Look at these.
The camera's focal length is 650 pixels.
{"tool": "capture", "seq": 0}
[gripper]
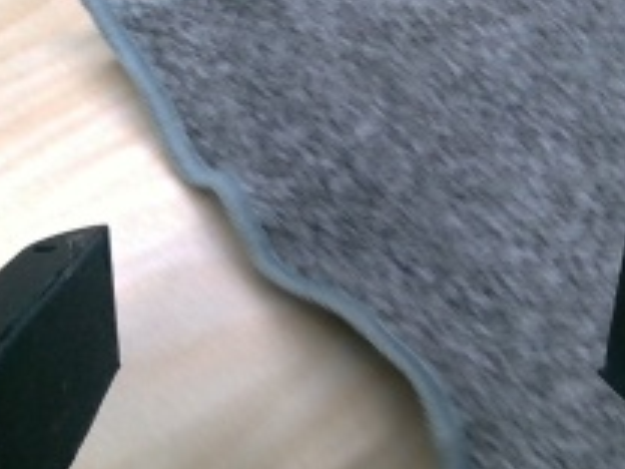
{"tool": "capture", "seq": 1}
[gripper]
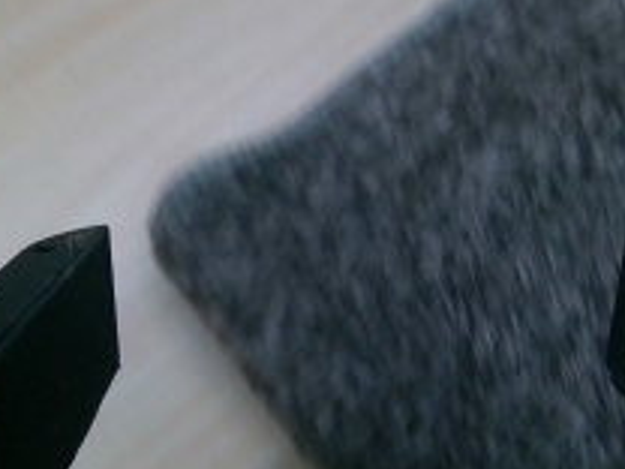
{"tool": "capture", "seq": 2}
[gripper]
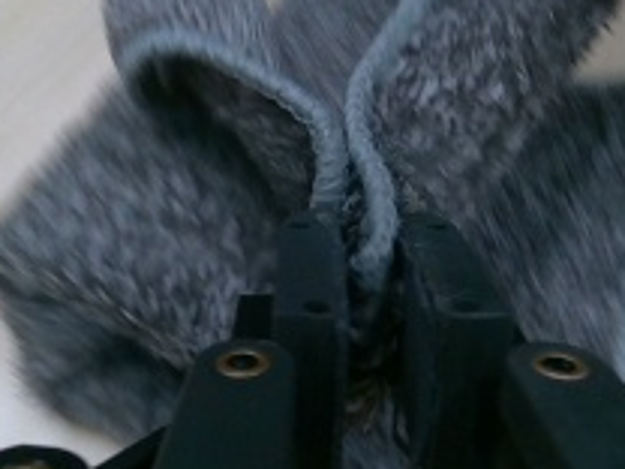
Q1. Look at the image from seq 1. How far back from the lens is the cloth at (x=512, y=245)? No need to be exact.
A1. 7 inches.

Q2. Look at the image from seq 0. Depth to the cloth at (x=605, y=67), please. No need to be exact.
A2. 7 inches.

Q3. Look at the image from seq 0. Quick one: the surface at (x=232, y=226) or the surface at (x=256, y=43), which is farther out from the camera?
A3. The surface at (x=256, y=43).

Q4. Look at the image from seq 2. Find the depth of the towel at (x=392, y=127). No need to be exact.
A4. 5 inches.

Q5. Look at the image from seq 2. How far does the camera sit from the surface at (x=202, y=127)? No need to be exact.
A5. 6 inches.

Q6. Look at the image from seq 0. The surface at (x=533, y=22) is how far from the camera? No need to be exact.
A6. 7 inches.

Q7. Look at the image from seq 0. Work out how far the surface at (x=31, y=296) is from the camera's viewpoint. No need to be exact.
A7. 3 inches.

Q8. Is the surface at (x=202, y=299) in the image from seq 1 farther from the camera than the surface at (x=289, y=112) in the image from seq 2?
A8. Yes.

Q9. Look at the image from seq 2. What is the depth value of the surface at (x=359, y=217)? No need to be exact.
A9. 4 inches.

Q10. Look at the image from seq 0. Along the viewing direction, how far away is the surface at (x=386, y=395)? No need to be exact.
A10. 5 inches.

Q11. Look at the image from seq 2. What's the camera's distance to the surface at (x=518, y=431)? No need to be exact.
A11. 3 inches.

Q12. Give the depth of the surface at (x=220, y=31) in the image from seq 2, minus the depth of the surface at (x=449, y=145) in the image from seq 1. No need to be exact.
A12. -1 inch.

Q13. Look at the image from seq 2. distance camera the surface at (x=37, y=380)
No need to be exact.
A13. 6 inches.

